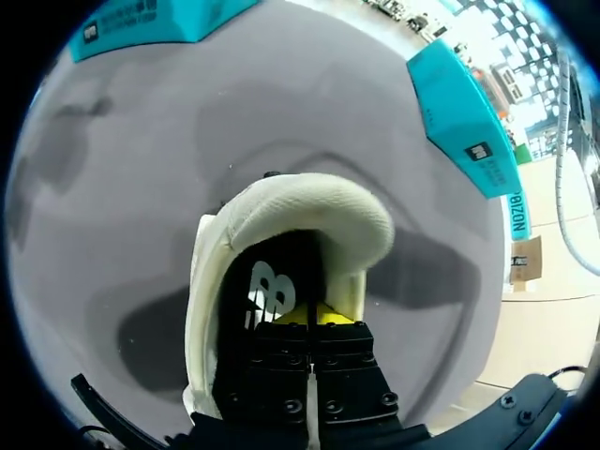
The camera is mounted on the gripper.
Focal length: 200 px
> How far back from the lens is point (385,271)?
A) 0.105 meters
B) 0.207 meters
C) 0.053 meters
B) 0.207 meters
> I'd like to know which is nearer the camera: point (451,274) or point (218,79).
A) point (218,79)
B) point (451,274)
A) point (218,79)
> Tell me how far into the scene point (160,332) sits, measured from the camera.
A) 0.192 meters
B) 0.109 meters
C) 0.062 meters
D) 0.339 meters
B) 0.109 meters
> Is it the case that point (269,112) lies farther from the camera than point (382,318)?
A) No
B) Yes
A) No
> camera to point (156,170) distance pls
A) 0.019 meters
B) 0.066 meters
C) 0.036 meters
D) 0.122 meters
D) 0.122 meters
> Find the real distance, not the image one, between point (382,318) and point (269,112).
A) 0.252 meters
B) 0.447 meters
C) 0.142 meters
A) 0.252 meters
